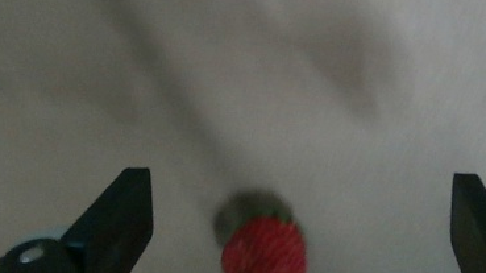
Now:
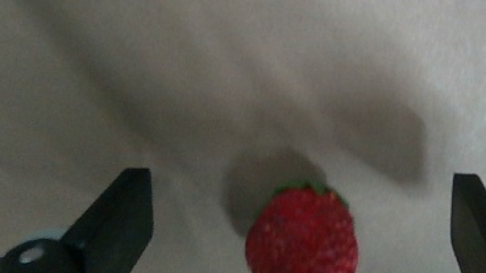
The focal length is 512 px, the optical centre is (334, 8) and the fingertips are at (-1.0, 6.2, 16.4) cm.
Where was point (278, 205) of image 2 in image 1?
[250, 228]
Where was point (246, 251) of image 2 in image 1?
[224, 255]
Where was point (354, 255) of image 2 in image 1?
[303, 271]
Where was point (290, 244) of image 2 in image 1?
[255, 260]
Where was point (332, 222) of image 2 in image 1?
[290, 245]
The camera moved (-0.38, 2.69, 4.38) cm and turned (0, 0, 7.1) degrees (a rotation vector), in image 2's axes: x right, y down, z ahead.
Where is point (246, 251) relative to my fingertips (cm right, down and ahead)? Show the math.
In image 1: (224, 255)
Lens distortion: small
With the camera's turn undone = (224, 255) rotated by (0, 0, -7.1) degrees = (255, 267)
Disparity in y = 267 − 251 = 16 px
Pixels from centre = 267 − 8 = 259 px
Depth = (focal length × move down − pixels from centre × move ahead) ÷ disparity = (512 × 2.69 − 259 × 4.38) ÷ 16 = (1377.28 − 1134.42) ÷ 16 = 242.86 ÷ 16 = 15.2 cm
Right of the camera = (x − centre x) × depth ÷ focal length = (246 − 334) × 15.2 ÷ 512 = -2.6 cm
Down from the camera = (y − centre y) × depth ÷ focal length = (251 − 8) × 15.2 ÷ 512 = 7.2 cm
Offset = (right, down, depth) − fingertips = (-2.6, 7.2, 15.2) − (-1.0, 6.2, 16.4) = (-1.6, 1.0, -1.2) cm
Between the fingers? maybe
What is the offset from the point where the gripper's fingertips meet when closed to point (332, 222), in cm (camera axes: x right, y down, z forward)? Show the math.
In image 1: (290, 245)
Lens distortion: small, but the parallax is too slight for a reliable depth
Depth ≈ 14.4 cm
Right of the camera = (x − centre x) × depth ÷ focal length = (332 − 334) × 14.4 ÷ 512 = -0.1 cm
Down from the camera = (y − centre y) × depth ÷ focal length = (222 − 8) × 14.4 ÷ 512 = 6.0 cm
Offset = (right, down, depth) − fingertips = (-0.1, 6.0, 14.4) − (-1.0, 6.2, 16.4) = (0.9, -0.2, -2.0) cm
Between the fingers? yes
